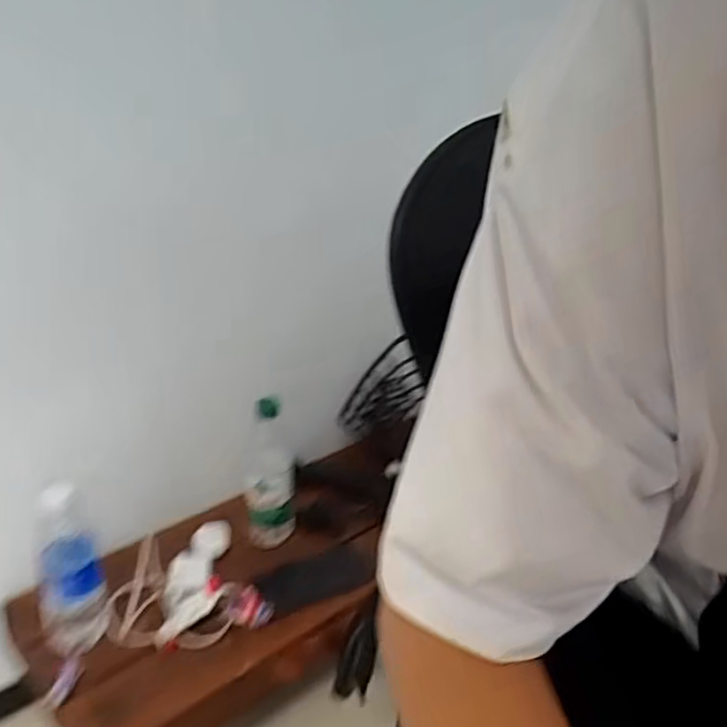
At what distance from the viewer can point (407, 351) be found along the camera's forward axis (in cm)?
122.5

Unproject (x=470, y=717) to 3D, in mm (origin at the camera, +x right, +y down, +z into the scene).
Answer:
(42, 141, 275)

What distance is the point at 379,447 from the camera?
1.135 meters

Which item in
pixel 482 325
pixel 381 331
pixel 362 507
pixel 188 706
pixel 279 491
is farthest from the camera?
pixel 381 331

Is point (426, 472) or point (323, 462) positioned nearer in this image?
point (426, 472)

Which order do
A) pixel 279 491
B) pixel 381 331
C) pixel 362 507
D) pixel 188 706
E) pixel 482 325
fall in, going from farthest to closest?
pixel 381 331 → pixel 362 507 → pixel 279 491 → pixel 188 706 → pixel 482 325

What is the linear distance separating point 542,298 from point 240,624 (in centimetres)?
74.3

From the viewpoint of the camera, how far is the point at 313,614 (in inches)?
34.75

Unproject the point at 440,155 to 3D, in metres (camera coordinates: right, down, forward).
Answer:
(0.066, -0.180, 0.597)

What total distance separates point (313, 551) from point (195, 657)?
24.0 cm

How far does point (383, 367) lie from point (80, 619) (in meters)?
0.618

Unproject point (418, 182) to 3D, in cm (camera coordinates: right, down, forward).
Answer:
(4.7, -15.3, 58.5)

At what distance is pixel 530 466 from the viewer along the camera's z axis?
0.242 metres

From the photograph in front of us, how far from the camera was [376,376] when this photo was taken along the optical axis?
3.953 feet

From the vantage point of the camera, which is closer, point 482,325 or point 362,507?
point 482,325

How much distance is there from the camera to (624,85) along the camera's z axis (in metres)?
0.203

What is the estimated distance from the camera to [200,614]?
0.835 meters

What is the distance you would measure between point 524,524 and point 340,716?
33.44 inches

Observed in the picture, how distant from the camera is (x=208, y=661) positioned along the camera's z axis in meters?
0.808

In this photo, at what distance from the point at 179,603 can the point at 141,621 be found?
7.2cm

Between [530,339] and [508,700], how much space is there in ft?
0.488

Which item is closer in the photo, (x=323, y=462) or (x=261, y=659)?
(x=261, y=659)

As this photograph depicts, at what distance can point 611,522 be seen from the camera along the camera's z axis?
249 mm
